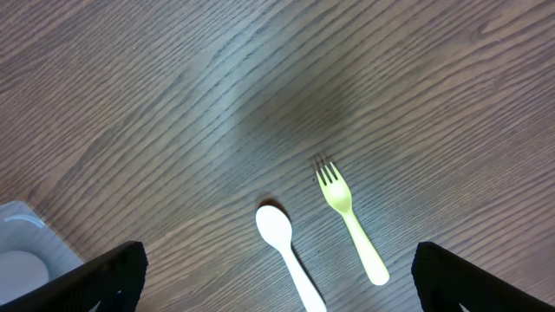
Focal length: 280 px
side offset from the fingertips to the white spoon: left 0.4 centimetres
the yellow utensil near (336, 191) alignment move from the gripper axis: right 6.0 centimetres, then down 7.9 centimetres
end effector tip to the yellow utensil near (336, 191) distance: 19.6 centimetres
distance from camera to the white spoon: 29.1 centimetres
